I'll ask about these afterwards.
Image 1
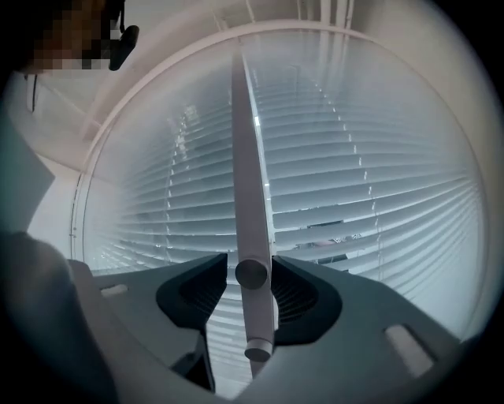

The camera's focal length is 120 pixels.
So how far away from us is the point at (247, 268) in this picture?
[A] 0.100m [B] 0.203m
A
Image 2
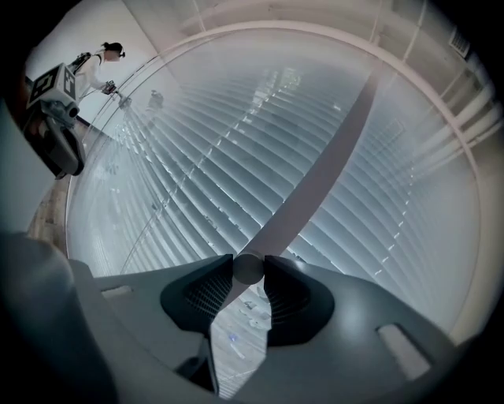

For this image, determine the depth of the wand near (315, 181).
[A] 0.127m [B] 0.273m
A
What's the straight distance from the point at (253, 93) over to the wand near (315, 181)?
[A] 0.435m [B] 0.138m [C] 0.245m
C
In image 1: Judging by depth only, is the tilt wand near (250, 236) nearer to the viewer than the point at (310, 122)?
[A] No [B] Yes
B
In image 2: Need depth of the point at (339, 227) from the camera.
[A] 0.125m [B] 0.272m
A
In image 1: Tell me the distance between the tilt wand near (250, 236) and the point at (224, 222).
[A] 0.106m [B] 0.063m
B
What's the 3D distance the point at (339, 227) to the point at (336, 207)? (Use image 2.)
0.026m
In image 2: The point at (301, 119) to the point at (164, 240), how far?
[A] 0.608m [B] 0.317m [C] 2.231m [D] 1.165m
B
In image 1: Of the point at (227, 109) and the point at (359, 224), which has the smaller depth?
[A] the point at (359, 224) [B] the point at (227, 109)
A
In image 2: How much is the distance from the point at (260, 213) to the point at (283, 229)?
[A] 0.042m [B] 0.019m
A
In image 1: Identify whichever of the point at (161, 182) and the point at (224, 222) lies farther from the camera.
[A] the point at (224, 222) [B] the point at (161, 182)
B
